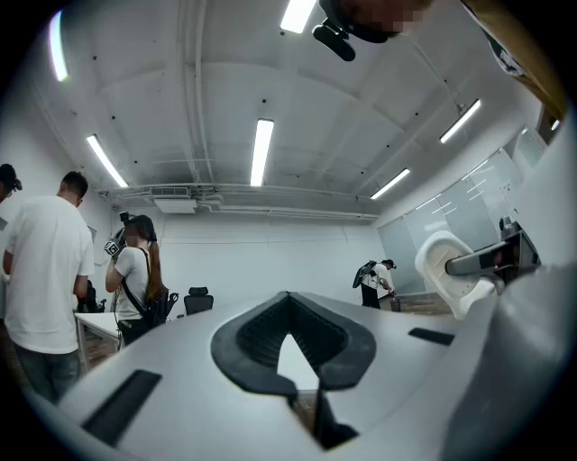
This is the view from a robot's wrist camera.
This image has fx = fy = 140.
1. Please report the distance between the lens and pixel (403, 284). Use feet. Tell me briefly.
Close to 10.8 ft.
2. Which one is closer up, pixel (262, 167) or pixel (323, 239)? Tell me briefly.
I'd say pixel (262, 167).
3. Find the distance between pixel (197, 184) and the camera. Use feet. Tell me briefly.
Estimated at 7.1 ft.
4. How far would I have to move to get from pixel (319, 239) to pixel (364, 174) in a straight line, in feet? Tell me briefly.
That's roughly 7.8 ft.
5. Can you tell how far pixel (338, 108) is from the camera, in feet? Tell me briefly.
That's 6.3 ft.
